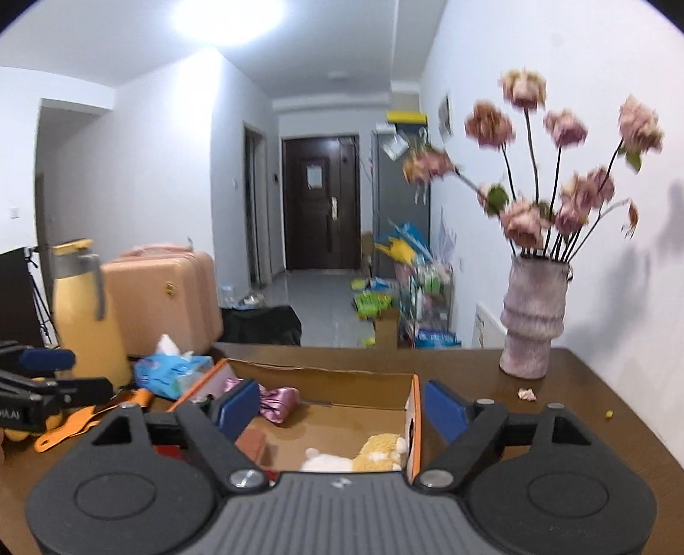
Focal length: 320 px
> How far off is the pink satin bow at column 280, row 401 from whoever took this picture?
Approximately 45.1cm.
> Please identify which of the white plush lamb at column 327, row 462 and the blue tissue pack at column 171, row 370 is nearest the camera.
The white plush lamb.
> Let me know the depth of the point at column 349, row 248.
Approximately 486.6cm.
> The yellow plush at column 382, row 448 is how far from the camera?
Approximately 33.2cm.
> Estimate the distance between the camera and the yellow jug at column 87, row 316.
Approximately 45.8cm.
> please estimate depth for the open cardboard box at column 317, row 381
Approximately 49.7cm.
